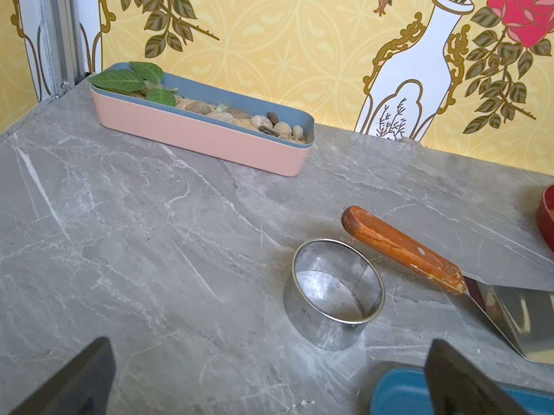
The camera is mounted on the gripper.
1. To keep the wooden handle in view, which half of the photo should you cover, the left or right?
left
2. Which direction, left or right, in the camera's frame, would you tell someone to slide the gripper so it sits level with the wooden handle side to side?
right
